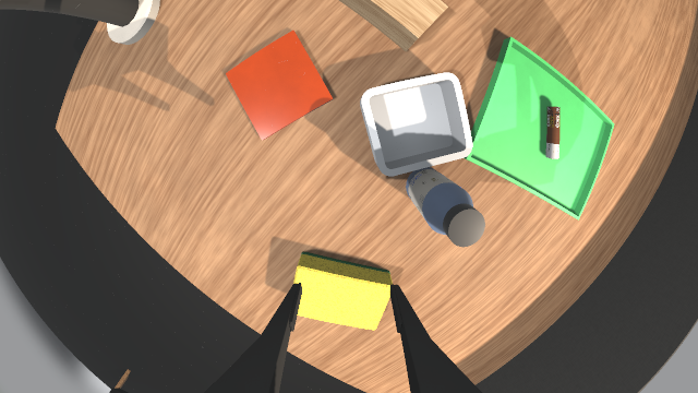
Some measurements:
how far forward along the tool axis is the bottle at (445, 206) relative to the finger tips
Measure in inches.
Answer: 2.6 in
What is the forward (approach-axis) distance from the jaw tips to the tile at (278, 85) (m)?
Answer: 0.165 m
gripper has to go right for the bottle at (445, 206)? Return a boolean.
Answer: true
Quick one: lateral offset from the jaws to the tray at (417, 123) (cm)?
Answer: 7.5 cm right
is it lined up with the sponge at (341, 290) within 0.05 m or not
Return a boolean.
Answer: false
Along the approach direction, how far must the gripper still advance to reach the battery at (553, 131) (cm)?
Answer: 15.3 cm
